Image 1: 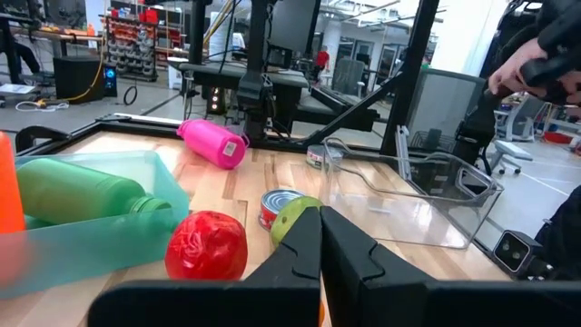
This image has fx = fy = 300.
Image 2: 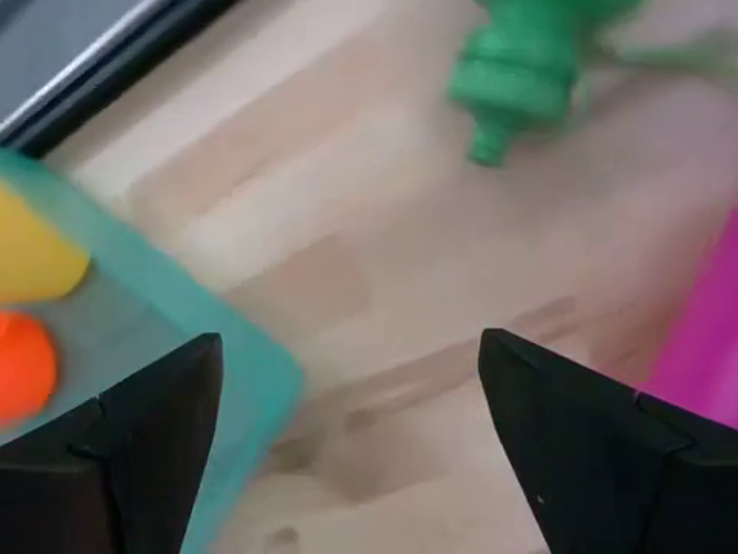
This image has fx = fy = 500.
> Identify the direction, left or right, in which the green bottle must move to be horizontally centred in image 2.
Left.
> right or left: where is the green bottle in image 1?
Left.
